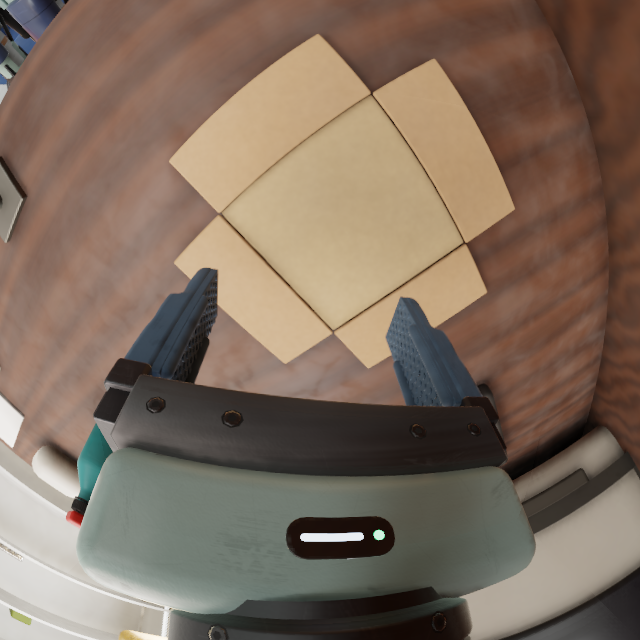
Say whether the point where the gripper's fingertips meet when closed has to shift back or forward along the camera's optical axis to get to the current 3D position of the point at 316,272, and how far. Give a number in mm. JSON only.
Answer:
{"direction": "forward", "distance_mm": 45}

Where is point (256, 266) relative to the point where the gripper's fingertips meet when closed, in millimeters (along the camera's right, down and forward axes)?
(-36, -28, 38)

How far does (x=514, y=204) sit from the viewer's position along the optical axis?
0.572 feet

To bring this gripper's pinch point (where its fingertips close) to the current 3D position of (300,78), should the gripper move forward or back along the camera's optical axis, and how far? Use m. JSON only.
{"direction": "back", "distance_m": 0.027}

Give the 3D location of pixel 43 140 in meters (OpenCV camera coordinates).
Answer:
(-0.214, -0.139, 0.122)

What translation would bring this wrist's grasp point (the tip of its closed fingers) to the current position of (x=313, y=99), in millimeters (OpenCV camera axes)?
(3, -118, -19)

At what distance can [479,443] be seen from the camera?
0.063 metres

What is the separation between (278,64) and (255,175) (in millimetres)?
71

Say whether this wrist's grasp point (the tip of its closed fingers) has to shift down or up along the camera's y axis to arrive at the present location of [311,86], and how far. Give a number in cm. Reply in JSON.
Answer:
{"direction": "up", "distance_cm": 12.5}

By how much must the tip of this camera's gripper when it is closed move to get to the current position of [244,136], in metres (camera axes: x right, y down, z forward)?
(-0.038, -0.099, -0.009)

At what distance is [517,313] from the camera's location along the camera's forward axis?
0.229 m

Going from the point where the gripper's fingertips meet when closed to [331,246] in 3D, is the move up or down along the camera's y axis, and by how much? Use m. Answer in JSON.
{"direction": "up", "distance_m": 0.041}

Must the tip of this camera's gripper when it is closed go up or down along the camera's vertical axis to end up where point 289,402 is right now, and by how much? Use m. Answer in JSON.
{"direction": "down", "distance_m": 0.027}

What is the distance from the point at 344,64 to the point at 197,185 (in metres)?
0.115

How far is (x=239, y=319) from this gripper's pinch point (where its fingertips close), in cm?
8.1

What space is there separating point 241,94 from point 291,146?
45mm

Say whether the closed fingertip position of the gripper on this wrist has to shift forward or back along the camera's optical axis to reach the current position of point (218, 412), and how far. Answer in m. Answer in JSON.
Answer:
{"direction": "back", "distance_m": 0.094}

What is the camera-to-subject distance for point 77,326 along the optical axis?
21.6 centimetres

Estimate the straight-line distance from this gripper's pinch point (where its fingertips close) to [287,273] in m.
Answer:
0.053

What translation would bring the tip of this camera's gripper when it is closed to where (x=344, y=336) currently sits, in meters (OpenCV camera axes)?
(0.025, 0.021, 0.073)
